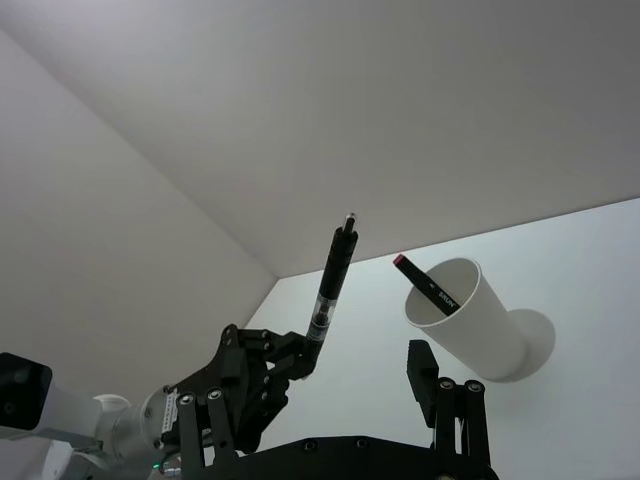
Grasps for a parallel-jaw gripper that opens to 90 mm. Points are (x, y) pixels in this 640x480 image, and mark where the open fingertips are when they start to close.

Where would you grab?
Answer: [[404, 286], [422, 265]]

